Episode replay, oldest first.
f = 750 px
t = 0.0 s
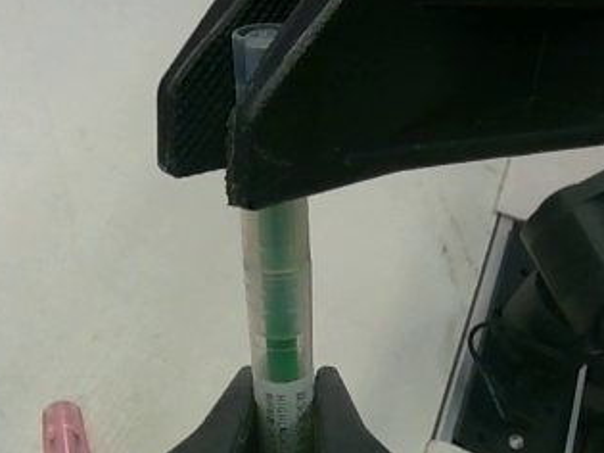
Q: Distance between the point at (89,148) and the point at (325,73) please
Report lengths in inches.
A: approx. 18.1 inches
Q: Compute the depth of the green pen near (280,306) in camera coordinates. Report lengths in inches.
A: approx. 4.6 inches
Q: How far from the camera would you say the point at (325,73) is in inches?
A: approx. 3.7 inches
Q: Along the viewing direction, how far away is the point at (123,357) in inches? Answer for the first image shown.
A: approx. 17.3 inches
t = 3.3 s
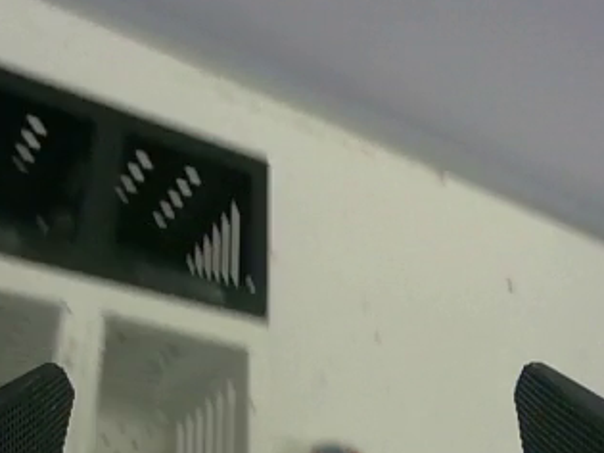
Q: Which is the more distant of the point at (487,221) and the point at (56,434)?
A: the point at (487,221)
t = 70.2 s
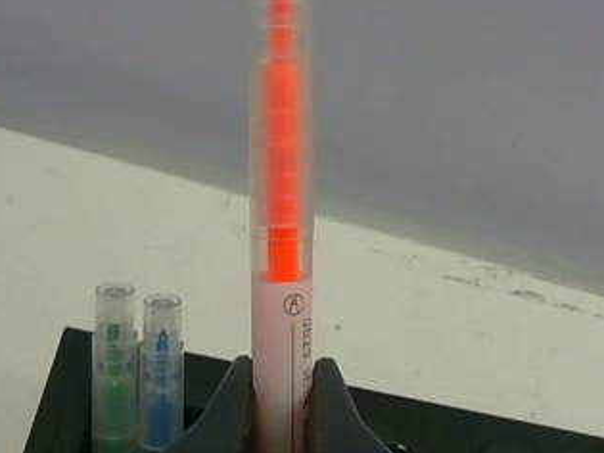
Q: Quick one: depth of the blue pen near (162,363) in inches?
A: approx. 6.2 inches
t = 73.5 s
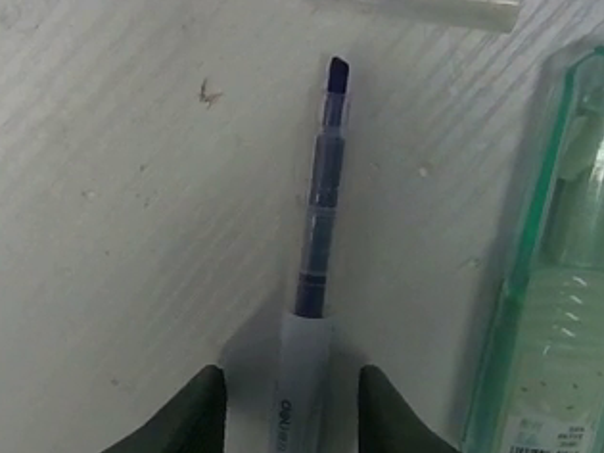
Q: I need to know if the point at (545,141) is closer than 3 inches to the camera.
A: no
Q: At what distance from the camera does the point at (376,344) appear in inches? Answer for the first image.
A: approx. 19.1 inches
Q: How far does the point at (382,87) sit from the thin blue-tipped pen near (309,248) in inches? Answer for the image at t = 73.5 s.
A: approx. 1.2 inches
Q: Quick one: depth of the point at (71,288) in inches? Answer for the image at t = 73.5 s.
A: approx. 5.7 inches
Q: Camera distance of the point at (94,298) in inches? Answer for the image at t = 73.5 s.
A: approx. 5.7 inches
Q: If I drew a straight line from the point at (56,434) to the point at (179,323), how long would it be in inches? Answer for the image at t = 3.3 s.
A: approx. 8.3 inches
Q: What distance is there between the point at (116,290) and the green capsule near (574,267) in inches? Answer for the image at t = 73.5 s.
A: approx. 3.3 inches
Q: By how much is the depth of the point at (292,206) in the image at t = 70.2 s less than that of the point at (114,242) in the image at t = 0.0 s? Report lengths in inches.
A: 14.7 inches
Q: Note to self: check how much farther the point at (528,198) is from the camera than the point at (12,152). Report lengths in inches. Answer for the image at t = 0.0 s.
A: approx. 3.5 inches
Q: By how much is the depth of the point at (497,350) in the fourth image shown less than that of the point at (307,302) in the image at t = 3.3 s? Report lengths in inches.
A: 17.3 inches
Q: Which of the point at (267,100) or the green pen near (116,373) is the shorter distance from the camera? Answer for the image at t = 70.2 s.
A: the point at (267,100)
